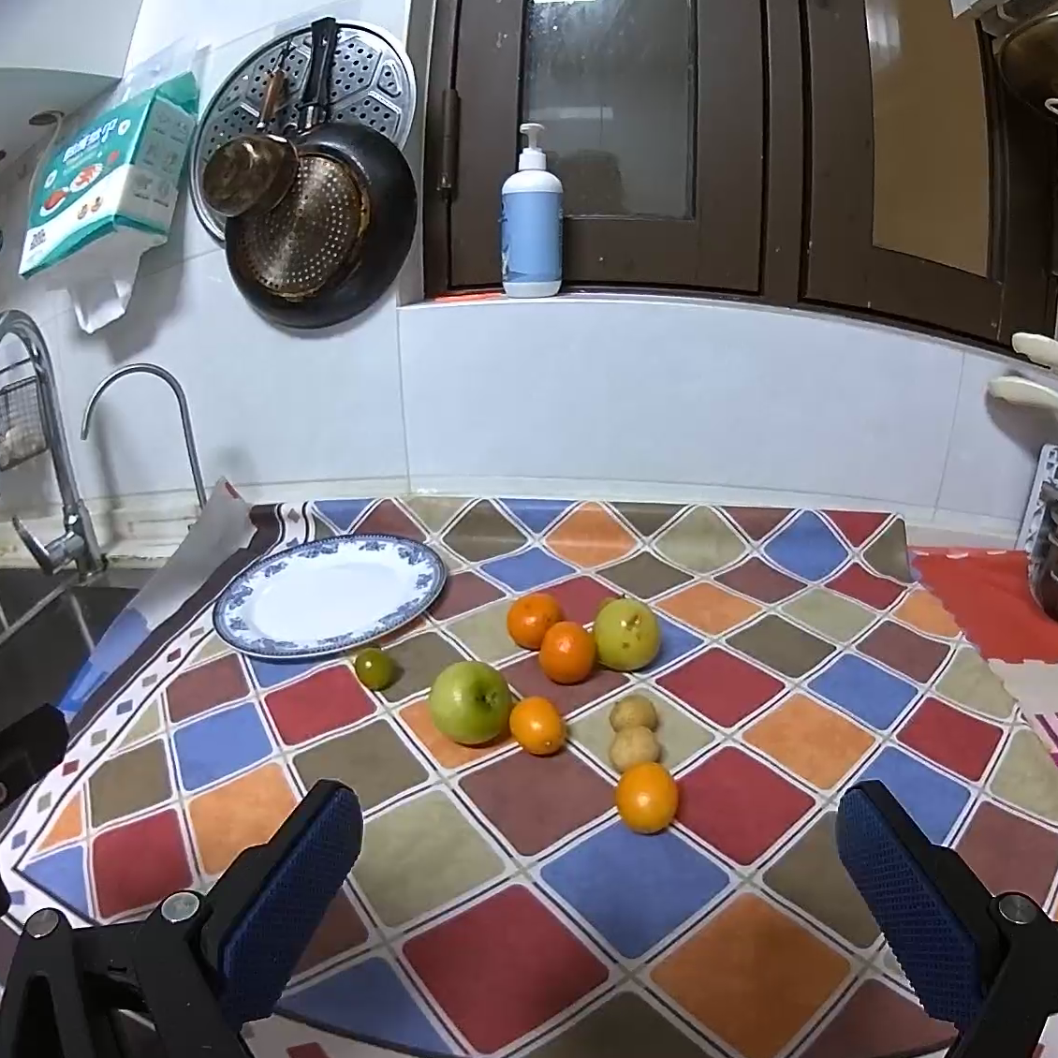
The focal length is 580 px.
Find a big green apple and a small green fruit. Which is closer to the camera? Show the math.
Big green apple: pixel (470, 703), depth ~ 31.5 cm
Small green fruit: pixel (374, 668), depth ~ 36.7 cm
Comparison: 31.5 < 36.7
Closer: big green apple
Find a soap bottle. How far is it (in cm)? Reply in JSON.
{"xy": [533, 216], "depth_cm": 44.9}
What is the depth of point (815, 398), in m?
0.521
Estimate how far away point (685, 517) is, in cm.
55.6
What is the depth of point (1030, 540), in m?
0.533
